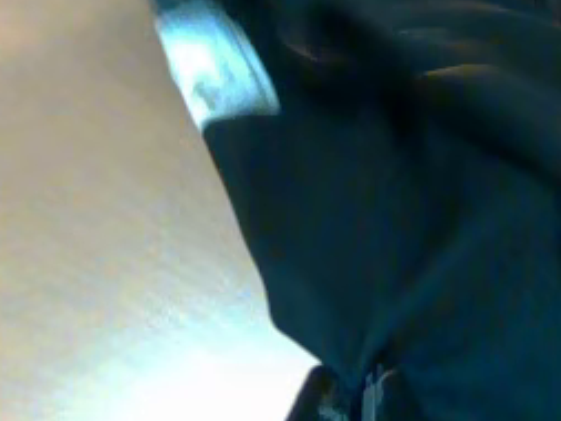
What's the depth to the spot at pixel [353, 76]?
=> 19.7 centimeters
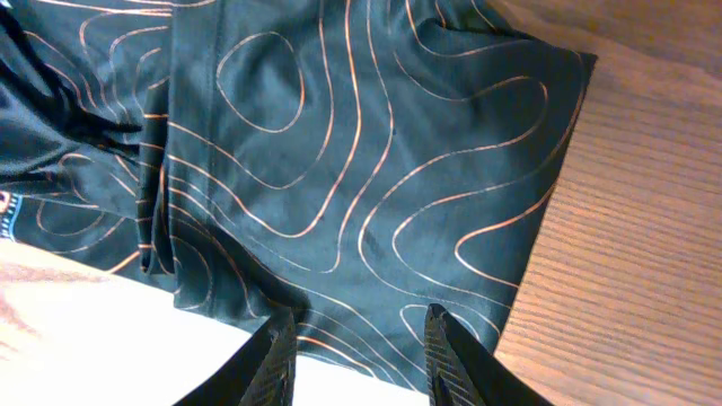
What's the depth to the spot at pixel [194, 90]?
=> 16.8 centimeters
